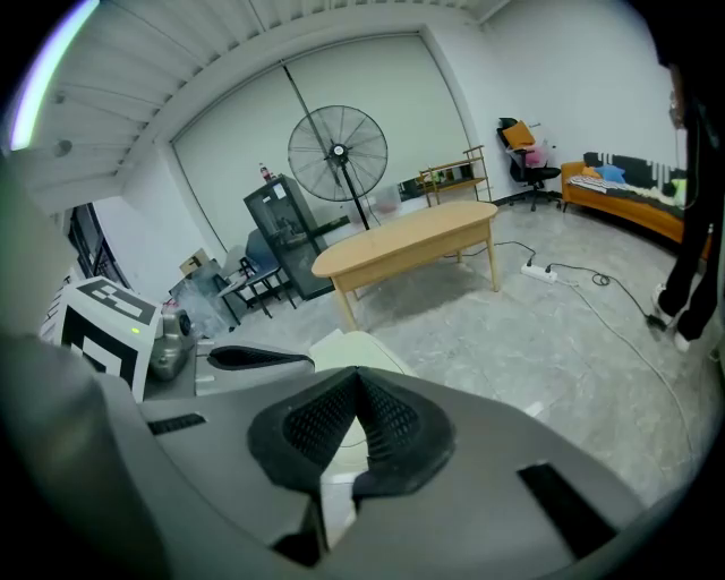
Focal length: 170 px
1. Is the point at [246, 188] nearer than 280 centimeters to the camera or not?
Yes.
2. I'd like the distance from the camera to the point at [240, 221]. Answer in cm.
Roughly 182.4 centimeters.
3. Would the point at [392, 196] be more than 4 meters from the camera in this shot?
No.
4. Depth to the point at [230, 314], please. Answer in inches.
Roughly 69.2 inches.
